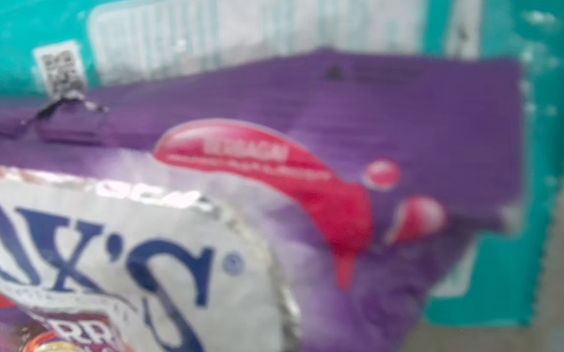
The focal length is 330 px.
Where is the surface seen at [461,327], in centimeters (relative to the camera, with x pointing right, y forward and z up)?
(3.7, 8.1, -3.1)

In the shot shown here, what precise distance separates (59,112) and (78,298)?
3.7cm

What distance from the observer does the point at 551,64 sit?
2.51 inches

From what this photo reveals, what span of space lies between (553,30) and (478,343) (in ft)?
0.186

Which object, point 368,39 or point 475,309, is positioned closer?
point 368,39

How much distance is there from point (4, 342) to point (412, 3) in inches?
5.75

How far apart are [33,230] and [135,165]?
0.026 m

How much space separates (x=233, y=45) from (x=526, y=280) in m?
0.070

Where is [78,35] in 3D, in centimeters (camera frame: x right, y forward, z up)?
(-4.0, 5.8, 2.6)

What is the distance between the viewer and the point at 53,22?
59 mm

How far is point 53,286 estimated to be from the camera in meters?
0.057

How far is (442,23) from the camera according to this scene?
57 millimetres

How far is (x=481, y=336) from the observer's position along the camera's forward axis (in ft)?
0.266

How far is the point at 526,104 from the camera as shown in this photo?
0.215ft

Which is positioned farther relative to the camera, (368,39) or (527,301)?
(527,301)

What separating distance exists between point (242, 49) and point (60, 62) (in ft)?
0.126

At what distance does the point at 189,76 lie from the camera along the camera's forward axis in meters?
0.057

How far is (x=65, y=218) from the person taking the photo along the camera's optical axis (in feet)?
0.168

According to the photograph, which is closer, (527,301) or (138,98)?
(138,98)

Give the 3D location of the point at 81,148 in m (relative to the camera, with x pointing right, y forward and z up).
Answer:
(-0.036, 0.053, 0.005)

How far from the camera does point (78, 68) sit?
0.060 meters
